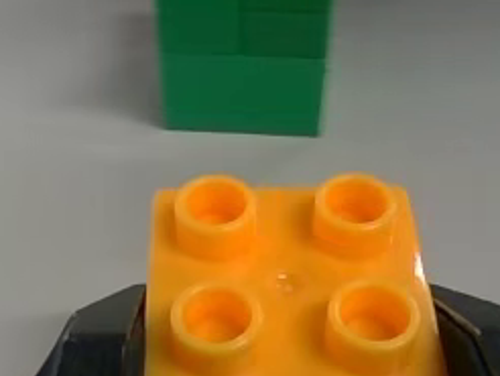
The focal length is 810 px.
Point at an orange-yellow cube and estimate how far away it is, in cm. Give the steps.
Pixel: (291, 358)
Opposite edges: (146, 367), (443, 359)
Size in pixels = √((443 − 146)² + (367 − 359)²) = 297 px
Physical size ≈ 3.0 cm
Depth = focal length × physical size ÷ size in pixels = 810 × 3.0 ÷ 297 = 8.2 cm
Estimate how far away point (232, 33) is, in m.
0.136
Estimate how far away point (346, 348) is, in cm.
7.8
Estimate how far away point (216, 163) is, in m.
0.144
